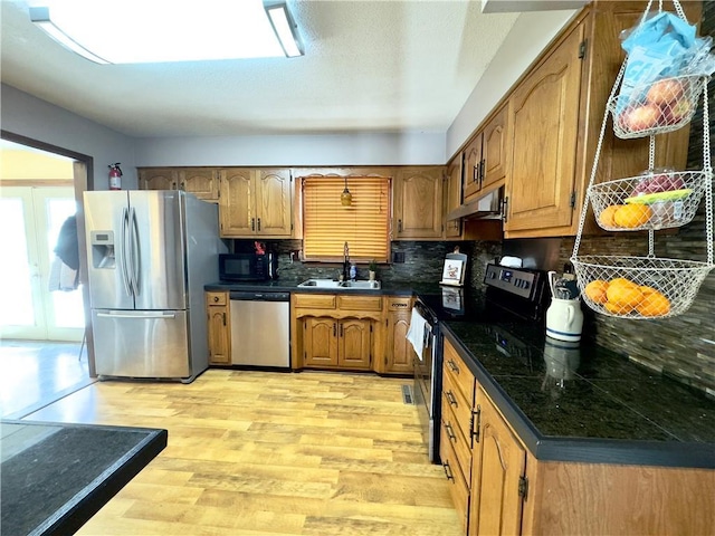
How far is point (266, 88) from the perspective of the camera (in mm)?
2215

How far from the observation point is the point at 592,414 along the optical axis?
2.55 feet

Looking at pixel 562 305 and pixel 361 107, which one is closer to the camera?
pixel 562 305

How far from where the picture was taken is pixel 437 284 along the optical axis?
10.5 feet

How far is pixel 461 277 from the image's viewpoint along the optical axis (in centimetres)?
289

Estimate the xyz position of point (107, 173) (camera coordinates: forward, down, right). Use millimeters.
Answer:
(3021, -961, -2541)

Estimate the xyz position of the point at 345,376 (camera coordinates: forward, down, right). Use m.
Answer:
(2.99, 1.10, -0.12)

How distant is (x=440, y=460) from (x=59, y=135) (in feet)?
12.8

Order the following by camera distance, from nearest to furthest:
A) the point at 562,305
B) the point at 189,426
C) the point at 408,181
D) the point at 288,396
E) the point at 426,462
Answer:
the point at 562,305, the point at 426,462, the point at 189,426, the point at 288,396, the point at 408,181

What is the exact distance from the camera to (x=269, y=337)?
3.00 m

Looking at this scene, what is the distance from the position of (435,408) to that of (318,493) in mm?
786

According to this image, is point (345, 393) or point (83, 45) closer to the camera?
point (83, 45)

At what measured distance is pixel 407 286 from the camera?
3.12 meters

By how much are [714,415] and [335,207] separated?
3046 millimetres

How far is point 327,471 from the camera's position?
1739 mm

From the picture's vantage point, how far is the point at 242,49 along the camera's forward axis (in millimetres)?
1597

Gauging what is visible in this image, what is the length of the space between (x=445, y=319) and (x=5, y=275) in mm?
5352

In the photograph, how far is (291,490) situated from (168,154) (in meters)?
3.45

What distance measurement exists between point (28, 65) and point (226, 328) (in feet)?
7.81

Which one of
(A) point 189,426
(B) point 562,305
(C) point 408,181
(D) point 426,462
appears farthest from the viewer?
(C) point 408,181

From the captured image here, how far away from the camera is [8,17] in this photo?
59.0 inches

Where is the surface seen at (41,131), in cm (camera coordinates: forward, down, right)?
(240, -110, -255)
